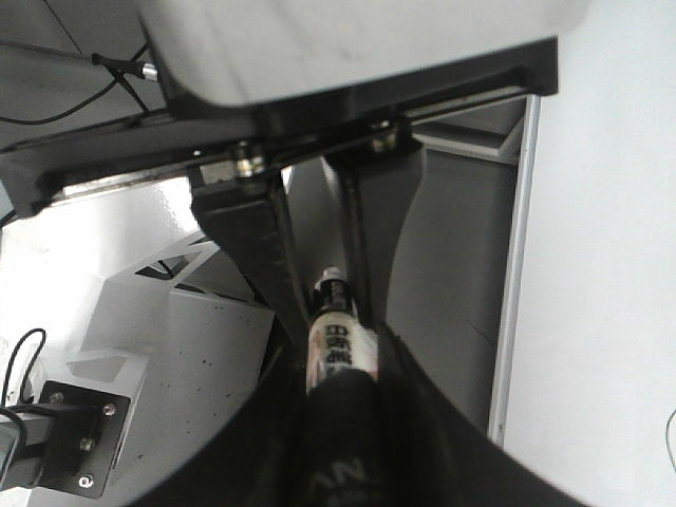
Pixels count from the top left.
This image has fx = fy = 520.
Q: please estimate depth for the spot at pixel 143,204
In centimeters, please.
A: Looks like 52.4 cm.
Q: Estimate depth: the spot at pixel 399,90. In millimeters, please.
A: 123 mm.
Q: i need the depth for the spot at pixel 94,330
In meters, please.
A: Depth: 0.513 m.
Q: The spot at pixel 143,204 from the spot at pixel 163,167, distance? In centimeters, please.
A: Roughly 41.9 cm in a straight line.
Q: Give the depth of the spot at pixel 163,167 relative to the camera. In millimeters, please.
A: Somewhere near 132 mm.
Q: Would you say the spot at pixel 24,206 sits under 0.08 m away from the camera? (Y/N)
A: N
